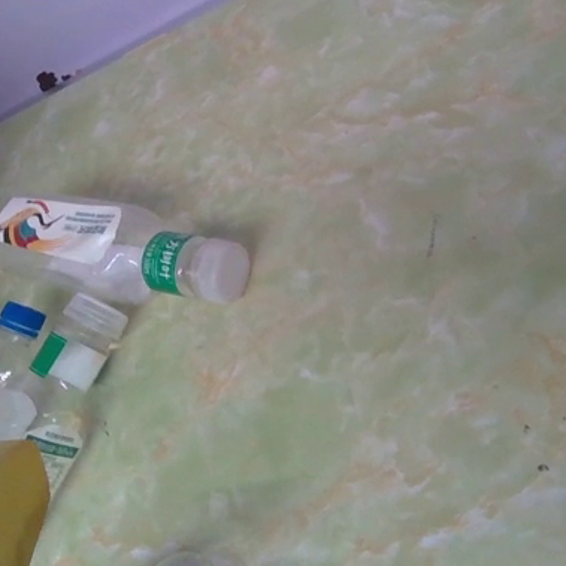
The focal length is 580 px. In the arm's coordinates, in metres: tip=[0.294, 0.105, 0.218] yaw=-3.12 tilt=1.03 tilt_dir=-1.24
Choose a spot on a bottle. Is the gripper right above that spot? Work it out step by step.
Bottle: at (115, 253)
Where the gripper would land: (551, 525)
Gap right in the picture ~ -0.228 m
Gap up in the picture ~ 0.166 m
Picture right, in the arm's axes = (cos(yaw), sin(yaw)) = (cos(-3.12), sin(-3.12)) = (-1.000, -0.022)
Picture up, in the arm's axes = (-sin(yaw), cos(yaw)) = (0.022, -1.000)
Move = gap right * picture right + gap up * picture up = -0.228 * (-1.000, -0.022) + 0.166 * (0.022, -1.000) = (0.232, -0.161) m
Target = tip + move = (0.294, 0.105) + (0.232, -0.161) = (0.526, -0.056) m
Distance to move = sqrt(0.232**2 + (-0.161)**2) = 0.282 m
Lined up (within 0.02 m)? 0.282 >= 0.02, so no
